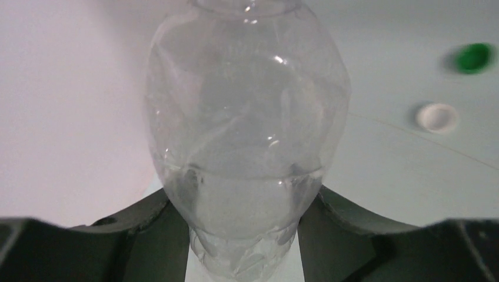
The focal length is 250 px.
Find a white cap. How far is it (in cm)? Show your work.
Position in the image: (437, 114)
Edges: (436, 103), (436, 133)
Size in the image = 133 − 103 = 30 px
True size ≈ 3.4 cm
Distance from the camera = focal length × true size ÷ size in the image = 250 × 3.4 ÷ 30 = 28.3 cm
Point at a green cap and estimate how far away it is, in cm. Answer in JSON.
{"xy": [475, 55], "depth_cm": 26.1}
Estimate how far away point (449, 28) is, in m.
0.29
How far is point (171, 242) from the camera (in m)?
0.09
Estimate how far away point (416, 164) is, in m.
0.28
